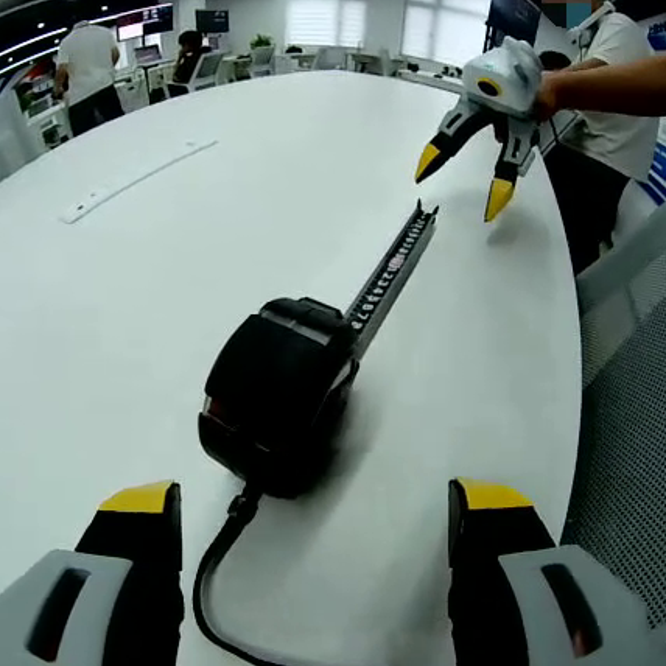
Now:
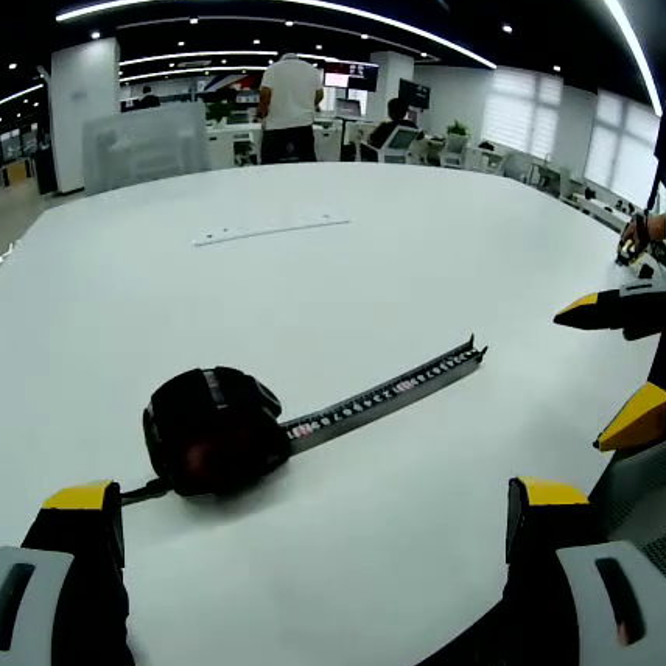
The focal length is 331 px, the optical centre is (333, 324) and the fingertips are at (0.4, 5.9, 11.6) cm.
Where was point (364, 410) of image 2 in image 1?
[381, 297]
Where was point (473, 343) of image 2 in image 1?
[422, 207]
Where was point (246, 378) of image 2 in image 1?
[304, 303]
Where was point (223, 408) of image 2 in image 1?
[328, 342]
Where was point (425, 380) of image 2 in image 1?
[408, 251]
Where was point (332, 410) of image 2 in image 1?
[352, 311]
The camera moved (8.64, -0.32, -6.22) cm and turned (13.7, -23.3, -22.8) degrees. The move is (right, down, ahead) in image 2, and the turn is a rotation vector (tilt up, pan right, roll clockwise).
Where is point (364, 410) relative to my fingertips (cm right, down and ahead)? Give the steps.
Same point in image 1: (381, 297)
Lens distortion: small
Corrected for the turn = (381, 297) rotated by (-13.7, 23.3, 22.8) degrees = (526, 433)
Shift in x = 526 - 364 = 162 px
Pixels from centre = 526 - 333 = 193 px
Depth = (focal length × move right - pixels from centre × move ahead) / shift = (331 × 8.64 - 193 × (-6.22)) / 162 = (2859.84 - (-1200.46)) / 162 = 4060.3 / 162 = 25.1 cm
Right of the camera ≈ 2.5 cm
Down from the camera ≈ 6.6 cm
Offset = (right, down, depth) - fingertips = (2.5, 6.6, 25.1) - (0.4, 5.9, 11.6) = (2.1, 0.7, 13.5) cm
Between the fingers? no
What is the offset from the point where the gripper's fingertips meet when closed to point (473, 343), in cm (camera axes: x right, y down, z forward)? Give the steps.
Same point in image 1: (422, 207)
Lens distortion: small
Corrected for the turn = (422, 207) rotated by (-13.7, 23.3, 22.8) degrees = (617, 353)
Shift in x = 617 - 473 = 144 px
Pixels from centre = 617 - 333 = 284 px
Depth = (focal length × move right - pixels from centre × move ahead) / shift = (331 × 8.64 - 284 × (-6.22)) / 144 = (2859.84 - (-1766.48)) / 144 = 4626.32 / 144 = 32.1 cm
Right of the camera ≈ 14.7 cm
Down from the camera ≈ 1.9 cm
Offset = (right, down, depth) - fingertips = (14.7, 1.9, 32.1) - (0.4, 5.9, 11.6) = (14.3, -4.0, 20.5) cm
Between the fingers? no
